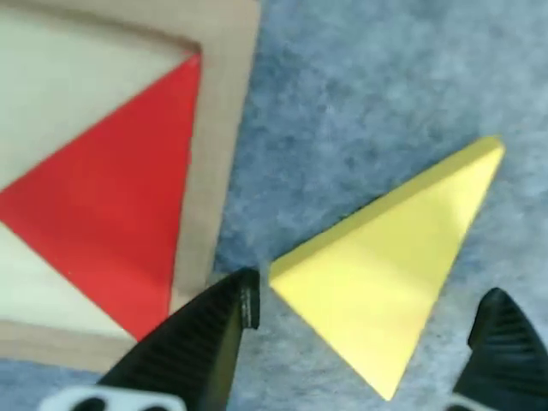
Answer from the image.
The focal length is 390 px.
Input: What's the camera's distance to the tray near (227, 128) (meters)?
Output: Approximately 0.088 meters
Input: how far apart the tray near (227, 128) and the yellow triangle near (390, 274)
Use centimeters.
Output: Approximately 5.9 centimeters
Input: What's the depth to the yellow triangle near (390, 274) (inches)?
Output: Approximately 4.2 inches
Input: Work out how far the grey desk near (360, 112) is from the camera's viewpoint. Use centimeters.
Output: Approximately 9.3 centimeters
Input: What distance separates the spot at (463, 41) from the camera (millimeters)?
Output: Approximately 85 millimeters
